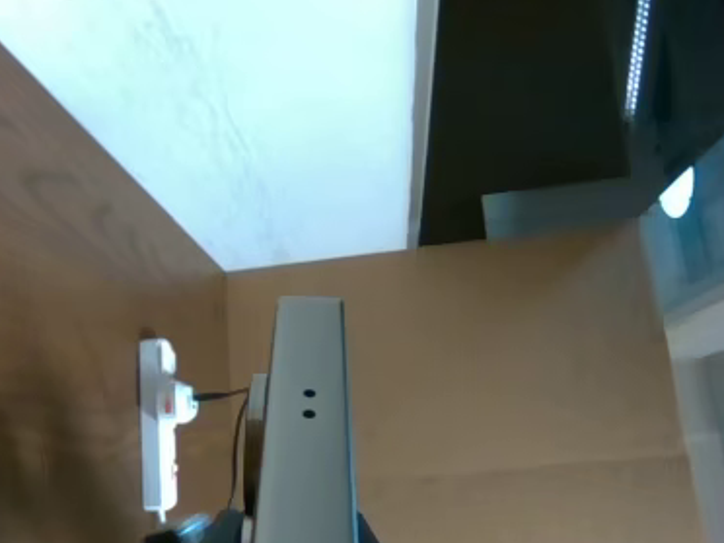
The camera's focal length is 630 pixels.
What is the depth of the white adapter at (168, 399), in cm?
78.2
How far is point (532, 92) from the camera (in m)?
0.857
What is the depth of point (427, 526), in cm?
107.8
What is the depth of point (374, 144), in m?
0.804
